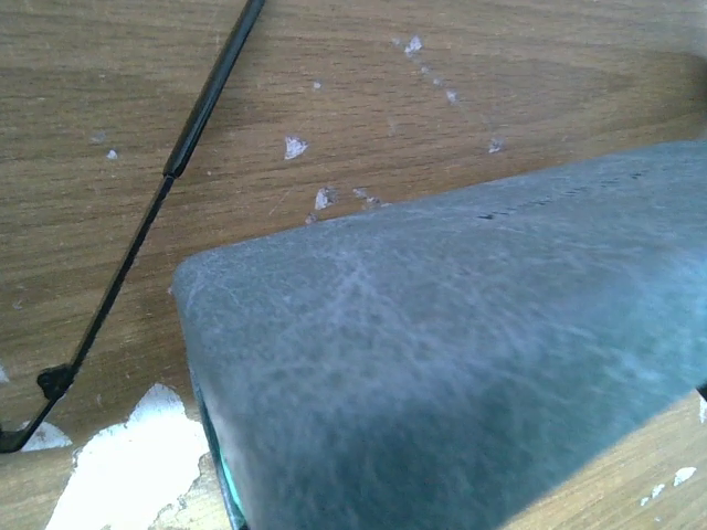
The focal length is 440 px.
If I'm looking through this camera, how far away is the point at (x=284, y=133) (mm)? 107 millimeters
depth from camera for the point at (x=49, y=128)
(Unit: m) 0.086 meters
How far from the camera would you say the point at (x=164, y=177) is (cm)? 8.8 centimeters
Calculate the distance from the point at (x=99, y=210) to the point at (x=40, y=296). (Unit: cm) 2.2 centimeters
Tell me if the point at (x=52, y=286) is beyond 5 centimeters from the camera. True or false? true
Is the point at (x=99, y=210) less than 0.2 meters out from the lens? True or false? true
